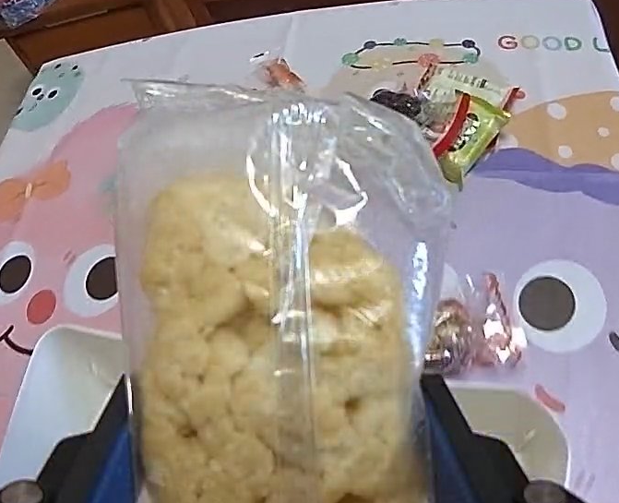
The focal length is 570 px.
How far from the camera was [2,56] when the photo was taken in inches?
79.39

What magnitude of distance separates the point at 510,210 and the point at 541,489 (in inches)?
13.45

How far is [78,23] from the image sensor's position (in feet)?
3.72

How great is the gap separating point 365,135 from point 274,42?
47.3 cm

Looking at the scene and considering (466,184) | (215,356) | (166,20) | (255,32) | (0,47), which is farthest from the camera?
(0,47)

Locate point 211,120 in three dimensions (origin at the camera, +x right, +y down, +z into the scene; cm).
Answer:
(-2.0, -2.7, 11.5)

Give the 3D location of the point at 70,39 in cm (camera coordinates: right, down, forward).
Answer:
(-56.1, -50.1, 118.0)

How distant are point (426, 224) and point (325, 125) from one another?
0.03 meters

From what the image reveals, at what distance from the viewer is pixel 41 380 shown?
0.33 metres

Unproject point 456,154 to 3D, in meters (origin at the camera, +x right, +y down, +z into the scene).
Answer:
(0.109, -0.071, 0.403)

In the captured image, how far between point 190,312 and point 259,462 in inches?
1.15

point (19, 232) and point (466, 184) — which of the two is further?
point (19, 232)

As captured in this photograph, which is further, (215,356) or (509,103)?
(509,103)

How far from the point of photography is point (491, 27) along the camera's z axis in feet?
1.61

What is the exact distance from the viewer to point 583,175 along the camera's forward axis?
392mm

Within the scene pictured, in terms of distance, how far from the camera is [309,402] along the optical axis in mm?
94

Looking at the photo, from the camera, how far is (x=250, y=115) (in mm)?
114

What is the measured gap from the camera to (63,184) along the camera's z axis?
0.52 meters

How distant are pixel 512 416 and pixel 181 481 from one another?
0.746ft

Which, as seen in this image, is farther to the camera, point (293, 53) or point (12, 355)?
point (293, 53)

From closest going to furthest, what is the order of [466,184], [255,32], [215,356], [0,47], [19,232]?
[215,356] < [466,184] < [19,232] < [255,32] < [0,47]

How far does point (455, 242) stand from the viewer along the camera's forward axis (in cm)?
39.1

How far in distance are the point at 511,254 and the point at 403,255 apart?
0.968ft
